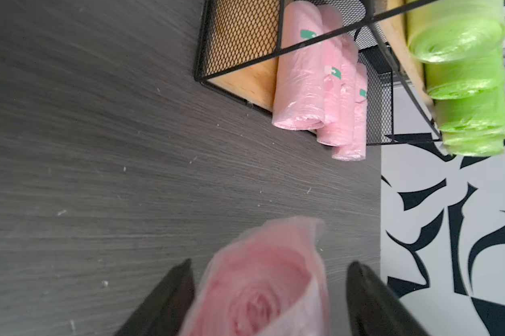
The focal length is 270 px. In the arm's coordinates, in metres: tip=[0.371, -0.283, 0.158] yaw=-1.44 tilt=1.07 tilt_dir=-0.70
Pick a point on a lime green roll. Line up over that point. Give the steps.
Lime green roll: at (476, 112)
Going straight down, the gripper lands at: (265, 282)
Offset right in the picture ≈ 0.215 m
Offset up in the picture ≈ 0.086 m
Picture right, in the arm's axes = (cos(yaw), sin(yaw)) = (cos(-1.44), sin(-1.44)) = (0.130, -0.991)
Picture up, in the arm's axes = (-sin(yaw), cos(yaw)) = (0.991, 0.130)
Move = offset right × picture right + offset up × picture up = 0.215 × (0.130, -0.991) + 0.086 × (0.991, 0.130) = (0.113, -0.202) m
New position = tip + move = (0.371, -0.283) + (0.113, -0.202) = (0.484, -0.485) m
Length of the move = √(0.113² + (-0.202)²) = 0.231 m
Lined up to begin with (within 0.02 m)? 0.231 ≥ 0.02, so no
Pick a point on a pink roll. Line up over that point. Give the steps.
Pink roll: at (299, 101)
Going straight down, the gripper lands at: (265, 282)
Offset right in the picture ≈ 0.162 m
Offset up in the picture ≈ 0.109 m
Picture right, in the arm's axes = (cos(yaw), sin(yaw)) = (cos(-1.44), sin(-1.44)) = (0.130, -0.991)
Picture up, in the arm's axes = (-sin(yaw), cos(yaw)) = (0.991, 0.130)
Move = offset right × picture right + offset up × picture up = 0.162 × (0.130, -0.991) + 0.109 × (0.991, 0.130) = (0.129, -0.146) m
New position = tip + move = (0.371, -0.283) + (0.129, -0.146) = (0.500, -0.429) m
Length of the move = √(0.129² + (-0.146)²) = 0.195 m
Lined up to begin with (within 0.02 m)? 0.195 ≥ 0.02, so no
